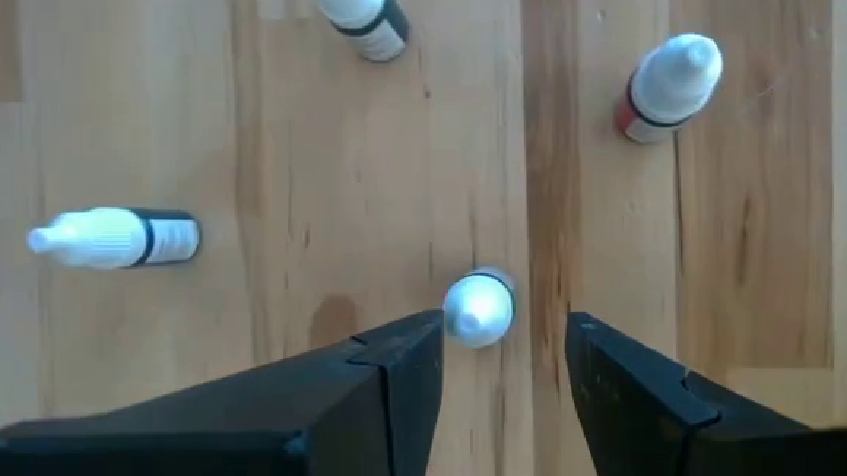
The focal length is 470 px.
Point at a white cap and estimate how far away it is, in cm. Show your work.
Pixel: (95, 238)
Edges: (86, 210), (86, 266)
Apparent size = 266 - 210 = 56 px
Physical size ≈ 1.5 cm
Distance from the camera = focal length × physical size / apparent size = 470 × 1.5 / 56 = 12.6 cm
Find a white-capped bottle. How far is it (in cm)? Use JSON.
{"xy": [361, 9], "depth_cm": 12.5}
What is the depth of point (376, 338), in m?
0.087
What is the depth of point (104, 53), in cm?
16.9
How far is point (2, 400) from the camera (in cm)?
18.1
